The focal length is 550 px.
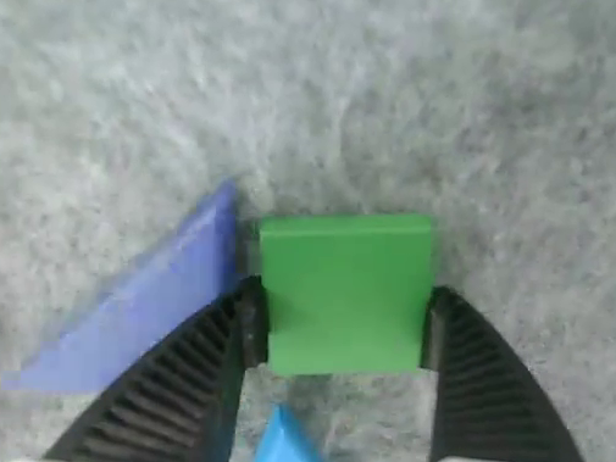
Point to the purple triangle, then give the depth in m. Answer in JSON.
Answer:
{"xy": [137, 305], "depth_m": 0.118}

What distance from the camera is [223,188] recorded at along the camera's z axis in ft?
0.376

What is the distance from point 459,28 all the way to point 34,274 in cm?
10.3

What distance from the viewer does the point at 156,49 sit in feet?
0.340

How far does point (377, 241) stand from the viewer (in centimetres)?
10.7

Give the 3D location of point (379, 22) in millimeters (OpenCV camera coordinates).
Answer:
(13, -39, 102)

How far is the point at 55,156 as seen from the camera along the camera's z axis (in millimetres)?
112

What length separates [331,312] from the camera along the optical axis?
11.5cm

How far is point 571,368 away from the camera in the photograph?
0.435 feet

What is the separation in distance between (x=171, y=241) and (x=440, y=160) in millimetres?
58

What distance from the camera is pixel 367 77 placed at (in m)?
0.106

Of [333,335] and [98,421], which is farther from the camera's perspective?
[333,335]

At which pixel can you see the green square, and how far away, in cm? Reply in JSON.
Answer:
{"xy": [345, 288], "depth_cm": 11.2}

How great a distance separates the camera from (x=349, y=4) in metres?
0.101

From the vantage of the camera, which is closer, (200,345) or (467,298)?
(200,345)

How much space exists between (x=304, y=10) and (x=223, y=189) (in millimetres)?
39

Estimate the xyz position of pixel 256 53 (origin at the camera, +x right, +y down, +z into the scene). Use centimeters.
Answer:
(-1.0, -3.4, 10.4)

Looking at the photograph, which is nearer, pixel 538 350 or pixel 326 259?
pixel 326 259
